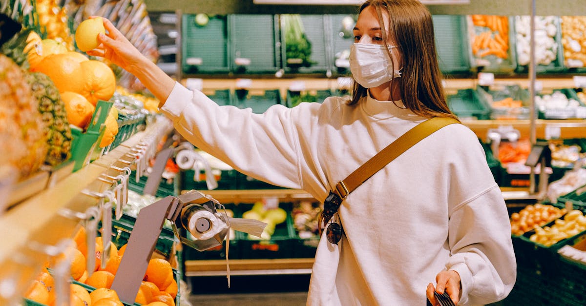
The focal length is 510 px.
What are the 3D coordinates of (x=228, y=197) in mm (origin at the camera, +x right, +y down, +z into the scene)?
(-586, 407, 4590)

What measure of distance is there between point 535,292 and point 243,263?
2260 mm

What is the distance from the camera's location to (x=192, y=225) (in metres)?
1.18

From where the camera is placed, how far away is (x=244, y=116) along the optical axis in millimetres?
1641

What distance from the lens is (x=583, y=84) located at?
4801mm

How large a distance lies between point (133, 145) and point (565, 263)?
7.73ft

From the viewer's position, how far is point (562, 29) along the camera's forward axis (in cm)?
491

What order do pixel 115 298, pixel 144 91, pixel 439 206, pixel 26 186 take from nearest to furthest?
1. pixel 26 186
2. pixel 115 298
3. pixel 439 206
4. pixel 144 91

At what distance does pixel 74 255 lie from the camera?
1.27 metres

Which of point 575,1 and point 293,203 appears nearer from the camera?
point 293,203

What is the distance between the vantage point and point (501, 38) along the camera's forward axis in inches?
188

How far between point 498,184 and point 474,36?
1.42 meters

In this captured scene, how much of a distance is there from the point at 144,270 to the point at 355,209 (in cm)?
64

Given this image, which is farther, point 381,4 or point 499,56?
point 499,56

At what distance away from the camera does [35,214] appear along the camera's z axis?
521 mm

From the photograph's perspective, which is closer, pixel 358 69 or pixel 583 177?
pixel 358 69

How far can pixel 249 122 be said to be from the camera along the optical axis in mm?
1640

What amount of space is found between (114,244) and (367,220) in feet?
2.89

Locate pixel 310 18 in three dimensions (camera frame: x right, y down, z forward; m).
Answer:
(0.16, -1.26, 4.75)

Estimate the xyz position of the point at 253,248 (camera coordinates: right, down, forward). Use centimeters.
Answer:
(-33, 81, 428)

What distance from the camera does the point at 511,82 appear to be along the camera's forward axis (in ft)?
15.9

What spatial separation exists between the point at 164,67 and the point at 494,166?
3033 mm

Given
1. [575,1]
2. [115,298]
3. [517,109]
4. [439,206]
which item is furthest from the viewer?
[575,1]
